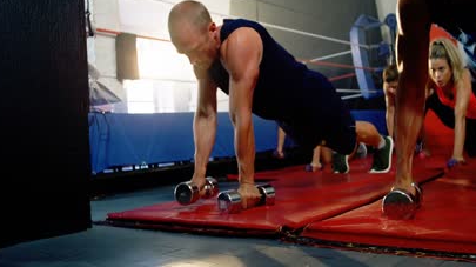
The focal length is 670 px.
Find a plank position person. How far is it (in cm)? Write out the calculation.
Location: (262, 94)
Edge pixels: (168, 28), (389, 165)
Span in pixels = sqrt((389 - 168)^2 + (165 - 28)^2) = 260 px
Physical span ≈ 99.5 cm
Distance from the camera = focal length * physical span / span in pixels = 670 * 99.5 / 260 = 256.4 cm
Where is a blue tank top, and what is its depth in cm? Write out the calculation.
Location: (270, 75)
Edge pixels: (223, 20), (296, 112)
Span in pixels = sqrt((296 - 223)^2 + (112 - 20)^2) = 117 px
Physical span ≈ 45.5 cm
Distance from the camera = focal length * physical span / span in pixels = 670 * 45.5 / 117 = 260.6 cm
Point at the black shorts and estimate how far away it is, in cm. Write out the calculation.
Location: (321, 118)
Edge pixels: (304, 85), (342, 153)
Span in pixels = sqrt((342 - 304)^2 + (153 - 85)^2) = 78 px
Physical span ≈ 32.2 cm
Distance from the camera = focal length * physical span / span in pixels = 670 * 32.2 / 78 = 276.6 cm
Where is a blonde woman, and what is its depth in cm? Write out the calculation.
Location: (456, 101)
Edge pixels: (436, 39), (474, 155)
Span in pixels = sqrt((474 - 436)^2 + (155 - 39)^2) = 122 px
Physical span ≈ 62.3 cm
Distance from the camera = focal length * physical span / span in pixels = 670 * 62.3 / 122 = 342.1 cm
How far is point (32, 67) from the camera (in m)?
2.149
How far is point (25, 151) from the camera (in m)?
2.122
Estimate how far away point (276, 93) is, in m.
2.606
